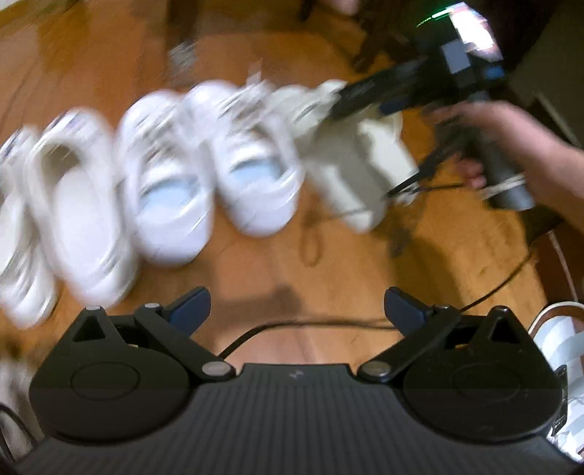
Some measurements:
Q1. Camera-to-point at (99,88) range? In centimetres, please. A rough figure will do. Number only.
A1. 37

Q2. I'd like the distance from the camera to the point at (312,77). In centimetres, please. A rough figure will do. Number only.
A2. 55

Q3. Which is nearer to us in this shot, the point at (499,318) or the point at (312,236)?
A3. point at (499,318)

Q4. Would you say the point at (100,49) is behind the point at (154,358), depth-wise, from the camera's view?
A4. Yes.

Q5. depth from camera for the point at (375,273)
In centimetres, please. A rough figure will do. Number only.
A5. 35

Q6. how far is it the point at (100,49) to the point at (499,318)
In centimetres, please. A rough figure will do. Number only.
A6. 83

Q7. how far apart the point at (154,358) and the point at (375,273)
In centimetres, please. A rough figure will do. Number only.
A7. 32

